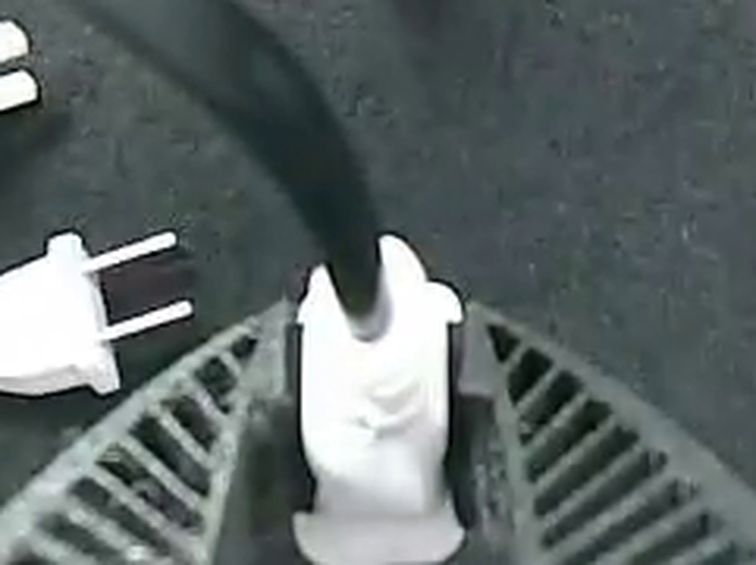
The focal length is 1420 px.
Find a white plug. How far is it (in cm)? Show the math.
Location: (374, 393)
Endpoints: (302, 406), (447, 406)
Span in pixels = 447 - 302 = 145 px
Real span ≈ 1.3 cm
Distance = focal length * real span / span in pixels = 1420 * 1.3 / 145 = 12.7 cm
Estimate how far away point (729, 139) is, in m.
0.231
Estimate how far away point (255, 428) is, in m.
0.115
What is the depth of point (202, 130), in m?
0.237
